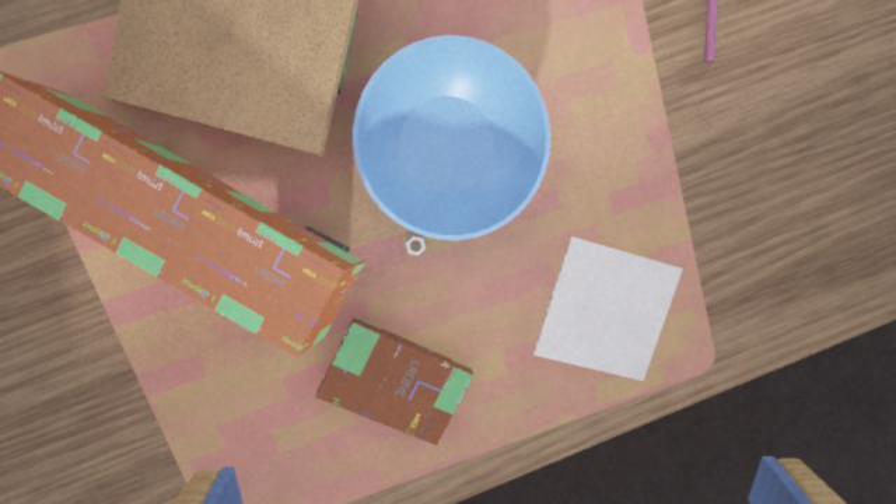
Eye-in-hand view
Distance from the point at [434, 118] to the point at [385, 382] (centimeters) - 19.3cm
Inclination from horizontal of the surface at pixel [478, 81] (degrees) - 47°
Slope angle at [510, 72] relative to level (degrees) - 66°
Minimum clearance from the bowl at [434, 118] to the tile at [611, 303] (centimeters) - 6.4cm
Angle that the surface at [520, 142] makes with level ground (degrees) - 52°
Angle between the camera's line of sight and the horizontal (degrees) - 78°
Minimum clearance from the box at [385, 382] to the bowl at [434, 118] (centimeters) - 8.2cm
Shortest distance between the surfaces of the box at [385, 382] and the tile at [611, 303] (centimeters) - 5.0cm
